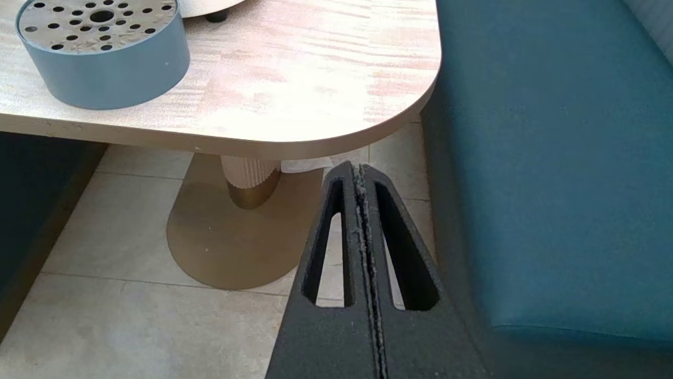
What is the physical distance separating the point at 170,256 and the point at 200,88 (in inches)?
32.43

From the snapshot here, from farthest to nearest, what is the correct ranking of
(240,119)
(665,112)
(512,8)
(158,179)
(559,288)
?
(158,179)
(512,8)
(665,112)
(559,288)
(240,119)

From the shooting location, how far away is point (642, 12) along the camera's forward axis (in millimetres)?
1043

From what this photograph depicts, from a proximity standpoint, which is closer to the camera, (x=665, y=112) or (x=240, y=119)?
(x=240, y=119)

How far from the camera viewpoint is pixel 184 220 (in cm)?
113.0

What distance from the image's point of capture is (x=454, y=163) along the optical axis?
2.490ft

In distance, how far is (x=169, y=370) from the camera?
2.953 feet

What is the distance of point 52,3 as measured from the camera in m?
0.32

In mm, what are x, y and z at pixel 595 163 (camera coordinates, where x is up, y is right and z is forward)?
(42, 419, 711)

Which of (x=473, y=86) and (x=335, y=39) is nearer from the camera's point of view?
(x=335, y=39)

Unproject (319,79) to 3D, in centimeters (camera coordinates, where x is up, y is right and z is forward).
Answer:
(9.2, -1.5, 35.9)

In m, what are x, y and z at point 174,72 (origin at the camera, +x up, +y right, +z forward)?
(0.095, -0.133, 0.345)

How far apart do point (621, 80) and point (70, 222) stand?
4.368 ft

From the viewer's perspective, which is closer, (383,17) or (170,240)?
(383,17)

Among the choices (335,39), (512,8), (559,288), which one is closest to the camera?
(335,39)

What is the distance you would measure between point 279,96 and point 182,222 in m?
0.88

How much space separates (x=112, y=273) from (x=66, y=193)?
24.0 cm

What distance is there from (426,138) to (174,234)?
0.69 meters

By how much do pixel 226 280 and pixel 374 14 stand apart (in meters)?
0.78

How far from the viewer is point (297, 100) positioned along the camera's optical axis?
1.125ft

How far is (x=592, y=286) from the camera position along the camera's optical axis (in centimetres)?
57.7

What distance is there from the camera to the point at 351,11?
42.6 centimetres

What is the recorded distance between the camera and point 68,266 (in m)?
1.04
